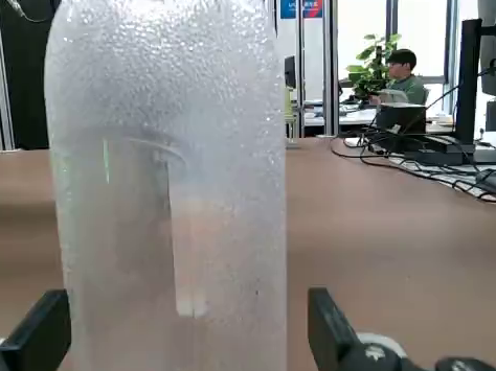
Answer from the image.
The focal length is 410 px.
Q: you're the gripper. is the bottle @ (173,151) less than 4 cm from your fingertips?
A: No
